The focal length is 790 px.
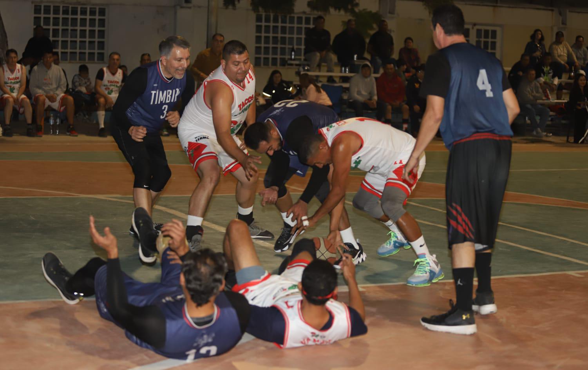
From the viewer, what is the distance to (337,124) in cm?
641

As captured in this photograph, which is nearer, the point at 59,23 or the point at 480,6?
the point at 59,23

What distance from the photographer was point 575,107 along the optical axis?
62.5ft

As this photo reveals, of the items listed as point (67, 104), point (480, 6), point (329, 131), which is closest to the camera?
point (329, 131)

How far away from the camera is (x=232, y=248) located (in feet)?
16.7

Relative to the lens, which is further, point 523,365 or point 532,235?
point 532,235

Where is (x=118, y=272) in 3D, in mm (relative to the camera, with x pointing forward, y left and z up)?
(4359, 965, -484)

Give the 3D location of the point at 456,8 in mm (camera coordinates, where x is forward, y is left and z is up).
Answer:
(5148, -1061, 1150)

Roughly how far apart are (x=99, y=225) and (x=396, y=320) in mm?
3864

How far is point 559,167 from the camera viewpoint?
1431cm

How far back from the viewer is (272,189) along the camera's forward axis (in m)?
6.79

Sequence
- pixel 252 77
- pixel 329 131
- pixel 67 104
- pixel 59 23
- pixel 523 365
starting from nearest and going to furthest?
pixel 523 365 → pixel 329 131 → pixel 252 77 → pixel 67 104 → pixel 59 23

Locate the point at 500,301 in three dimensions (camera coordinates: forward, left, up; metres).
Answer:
(5.77, -1.51, -0.85)

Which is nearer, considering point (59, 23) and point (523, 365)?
point (523, 365)

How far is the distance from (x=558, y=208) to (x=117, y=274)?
6.95m

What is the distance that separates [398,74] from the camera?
67.2ft

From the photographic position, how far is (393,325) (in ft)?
17.1

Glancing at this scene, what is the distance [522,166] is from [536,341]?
9.88 meters

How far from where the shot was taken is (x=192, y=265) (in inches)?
159

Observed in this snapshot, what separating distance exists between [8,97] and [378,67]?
952 cm

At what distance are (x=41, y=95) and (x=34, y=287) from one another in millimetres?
11456

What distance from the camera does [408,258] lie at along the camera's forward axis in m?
7.19

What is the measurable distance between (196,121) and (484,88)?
332 cm
